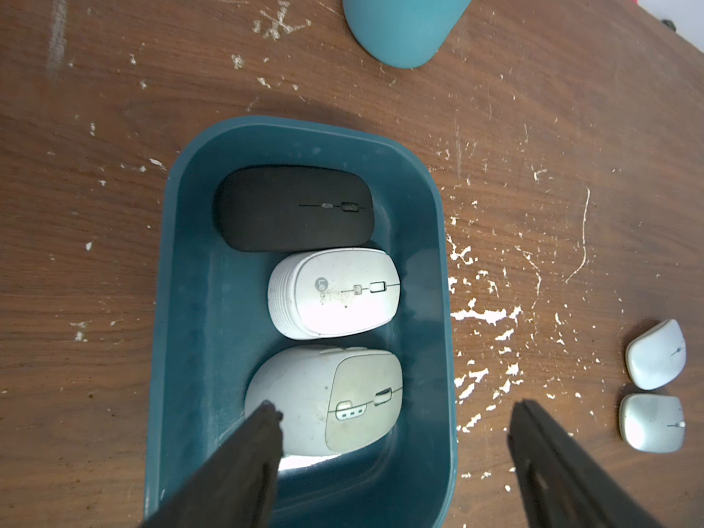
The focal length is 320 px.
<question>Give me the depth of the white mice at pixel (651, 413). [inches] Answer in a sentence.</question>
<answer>Its depth is about 14.1 inches.</answer>
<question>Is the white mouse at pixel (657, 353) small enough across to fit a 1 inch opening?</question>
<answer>no</answer>
